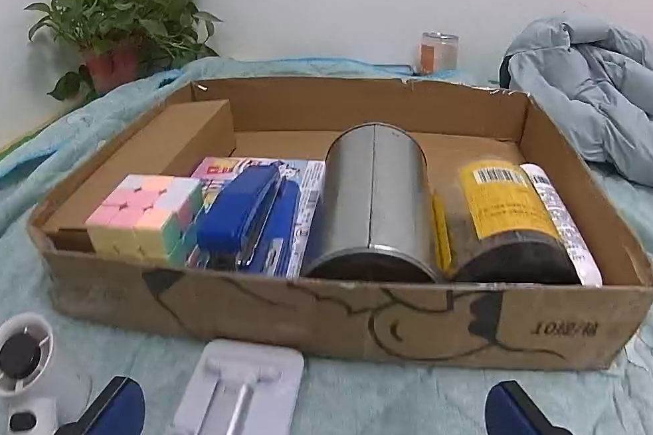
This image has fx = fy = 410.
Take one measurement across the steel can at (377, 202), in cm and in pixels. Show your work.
Real size ≈ 7.0 cm
Opposite edges: (319, 200), (431, 204)
Size in pixels = √((431 - 319)² + (204 - 200)²) = 112 px
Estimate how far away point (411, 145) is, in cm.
29.9
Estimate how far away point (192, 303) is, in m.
0.228
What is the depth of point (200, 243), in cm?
23.1
